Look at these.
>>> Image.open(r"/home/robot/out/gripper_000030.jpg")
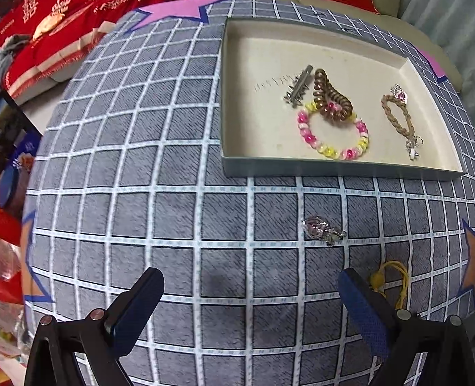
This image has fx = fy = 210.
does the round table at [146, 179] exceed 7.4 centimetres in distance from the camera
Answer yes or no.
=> yes
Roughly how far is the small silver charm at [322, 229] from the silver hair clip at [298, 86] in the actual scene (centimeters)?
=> 14.0 centimetres or so.
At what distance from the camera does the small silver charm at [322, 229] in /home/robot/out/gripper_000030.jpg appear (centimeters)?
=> Approximately 15.4 centimetres.
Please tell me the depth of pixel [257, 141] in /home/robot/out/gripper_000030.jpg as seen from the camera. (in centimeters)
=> Depth: 17.4 centimetres.
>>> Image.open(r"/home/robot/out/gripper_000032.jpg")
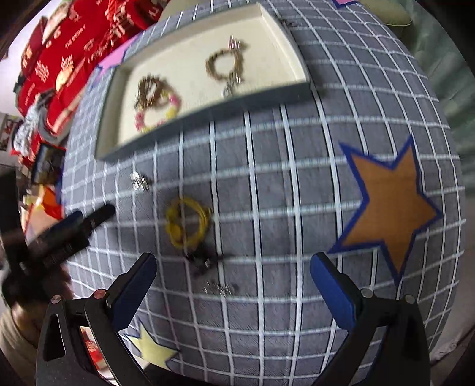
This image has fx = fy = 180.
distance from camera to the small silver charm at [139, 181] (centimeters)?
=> Close to 21.5 centimetres.
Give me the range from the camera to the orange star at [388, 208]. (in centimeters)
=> Approximately 12.9 centimetres.
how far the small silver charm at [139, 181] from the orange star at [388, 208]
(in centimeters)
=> Around 28.8 centimetres.
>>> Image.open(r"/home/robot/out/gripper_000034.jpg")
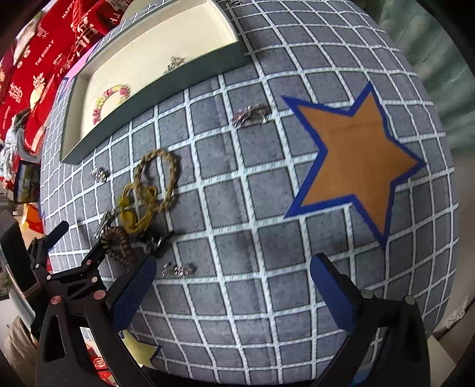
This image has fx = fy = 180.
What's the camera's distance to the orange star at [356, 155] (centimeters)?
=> I'd say 12.5 centimetres.
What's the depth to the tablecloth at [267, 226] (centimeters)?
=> Somewhere near 14.4 centimetres.
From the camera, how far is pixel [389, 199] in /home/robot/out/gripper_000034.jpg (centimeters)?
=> Estimated at 11.8 centimetres.
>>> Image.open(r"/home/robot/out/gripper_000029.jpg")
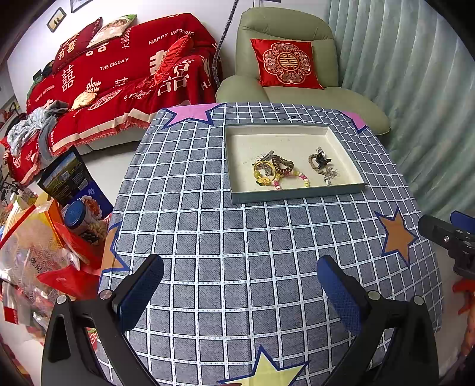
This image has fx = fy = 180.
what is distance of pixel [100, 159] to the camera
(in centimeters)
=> The depth is 115.7 centimetres.
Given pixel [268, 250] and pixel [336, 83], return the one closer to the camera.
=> The nearer one is pixel [268, 250].
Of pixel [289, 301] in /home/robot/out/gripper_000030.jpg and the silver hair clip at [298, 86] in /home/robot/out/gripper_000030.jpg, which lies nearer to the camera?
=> That would be pixel [289, 301] in /home/robot/out/gripper_000030.jpg.
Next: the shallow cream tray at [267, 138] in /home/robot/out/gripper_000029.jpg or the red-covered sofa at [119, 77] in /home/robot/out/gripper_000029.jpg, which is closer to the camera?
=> Closer: the shallow cream tray
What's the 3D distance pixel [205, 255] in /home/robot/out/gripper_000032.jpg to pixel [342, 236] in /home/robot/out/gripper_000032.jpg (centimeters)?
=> Just about 13.6 centimetres.
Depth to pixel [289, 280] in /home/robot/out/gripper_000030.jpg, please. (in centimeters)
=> That's 14.2 centimetres.
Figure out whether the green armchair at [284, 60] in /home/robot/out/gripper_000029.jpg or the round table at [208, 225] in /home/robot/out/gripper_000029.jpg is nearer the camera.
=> I'd say the round table.
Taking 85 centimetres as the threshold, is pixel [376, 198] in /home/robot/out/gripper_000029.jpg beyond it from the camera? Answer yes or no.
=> no
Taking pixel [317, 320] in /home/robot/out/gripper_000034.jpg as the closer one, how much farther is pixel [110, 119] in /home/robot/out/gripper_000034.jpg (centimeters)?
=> 2.5 centimetres behind.
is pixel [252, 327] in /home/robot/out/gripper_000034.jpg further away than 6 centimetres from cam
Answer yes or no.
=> yes
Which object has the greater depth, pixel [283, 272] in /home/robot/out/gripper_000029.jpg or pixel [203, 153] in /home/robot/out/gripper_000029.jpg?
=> The farther one is pixel [203, 153] in /home/robot/out/gripper_000029.jpg.
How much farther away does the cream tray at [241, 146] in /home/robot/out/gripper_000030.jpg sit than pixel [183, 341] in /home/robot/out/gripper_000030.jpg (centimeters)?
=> by 4.4 centimetres
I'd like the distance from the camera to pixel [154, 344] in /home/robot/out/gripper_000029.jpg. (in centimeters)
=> Pixel [154, 344] in /home/robot/out/gripper_000029.jpg sits about 19.2 centimetres away.
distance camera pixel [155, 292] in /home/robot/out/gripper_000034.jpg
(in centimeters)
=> 17.3 centimetres, roughly.
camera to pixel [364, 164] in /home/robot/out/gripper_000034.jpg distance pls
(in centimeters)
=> Depth: 12.4 centimetres.
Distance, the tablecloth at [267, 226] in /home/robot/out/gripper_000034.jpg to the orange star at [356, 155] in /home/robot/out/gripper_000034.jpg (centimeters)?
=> My estimate is 9.9 centimetres.
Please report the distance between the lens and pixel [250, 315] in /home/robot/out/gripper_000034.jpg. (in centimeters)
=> 14.7 centimetres.
